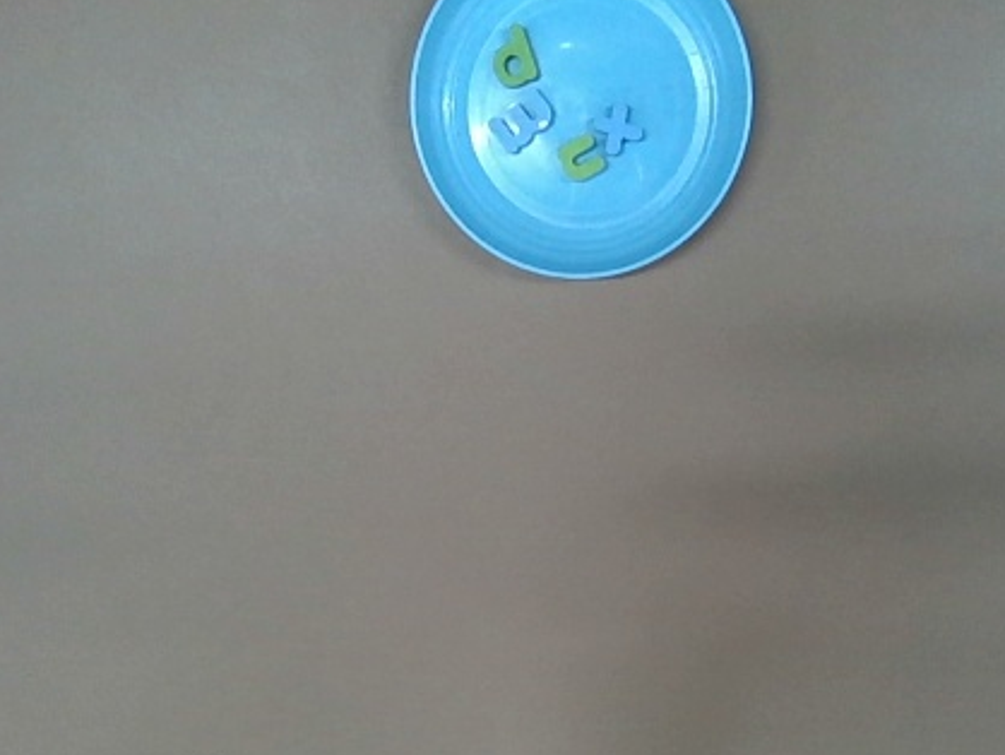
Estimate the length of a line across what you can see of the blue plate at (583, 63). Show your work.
True span ~ 19.9 cm
Edge pixels: (412, 98), (751, 98)
Span in pixels = 751 - 412 = 339 px
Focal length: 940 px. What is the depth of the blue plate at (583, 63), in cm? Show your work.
Distance = focal length * true span / span in pixels = 940 * 19.9 / 339 = 55.2 cm
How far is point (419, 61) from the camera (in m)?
0.54
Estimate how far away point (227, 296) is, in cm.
60.0
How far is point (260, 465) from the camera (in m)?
0.63
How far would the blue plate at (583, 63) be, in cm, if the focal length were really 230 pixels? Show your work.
Distance = focal length * true span / span in pixels = 230 * 19.9 / 339 = 13.5 cm
